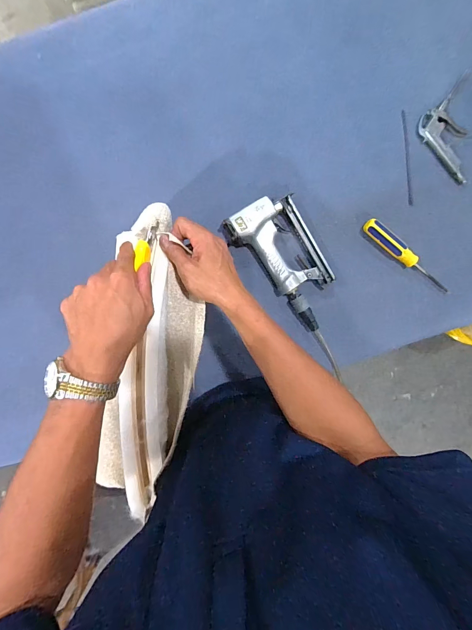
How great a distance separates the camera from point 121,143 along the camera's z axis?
1.883 ft

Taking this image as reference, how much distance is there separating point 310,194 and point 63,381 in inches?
19.65

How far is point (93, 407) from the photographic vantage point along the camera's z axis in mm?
304

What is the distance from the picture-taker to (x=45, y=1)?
4.158 feet

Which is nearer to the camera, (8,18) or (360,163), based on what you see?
(360,163)

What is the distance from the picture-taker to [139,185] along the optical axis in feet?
1.895

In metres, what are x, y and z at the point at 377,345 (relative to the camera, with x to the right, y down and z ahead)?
(0.278, 0.058, 0.603)

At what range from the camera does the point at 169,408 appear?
0.458m

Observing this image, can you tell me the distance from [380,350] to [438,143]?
0.395 meters

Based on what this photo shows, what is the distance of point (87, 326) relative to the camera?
0.308 metres

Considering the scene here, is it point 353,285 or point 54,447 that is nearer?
point 54,447

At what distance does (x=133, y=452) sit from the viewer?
42.6 cm

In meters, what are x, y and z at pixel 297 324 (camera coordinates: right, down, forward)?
(0.119, 0.016, 0.594)

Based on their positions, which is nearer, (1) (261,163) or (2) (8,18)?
(1) (261,163)

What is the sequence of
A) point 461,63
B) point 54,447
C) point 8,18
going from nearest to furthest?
point 54,447, point 461,63, point 8,18

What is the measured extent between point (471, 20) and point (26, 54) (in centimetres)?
78.9

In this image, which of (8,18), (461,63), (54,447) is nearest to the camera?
(54,447)

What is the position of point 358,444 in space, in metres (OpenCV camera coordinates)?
(0.131, 0.135, 0.332)

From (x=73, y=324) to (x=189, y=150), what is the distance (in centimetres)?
42.1

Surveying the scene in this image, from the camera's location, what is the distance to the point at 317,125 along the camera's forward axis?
543 mm

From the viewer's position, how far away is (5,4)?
1.232 metres

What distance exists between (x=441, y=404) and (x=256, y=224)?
1303 millimetres

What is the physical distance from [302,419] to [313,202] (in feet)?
1.316
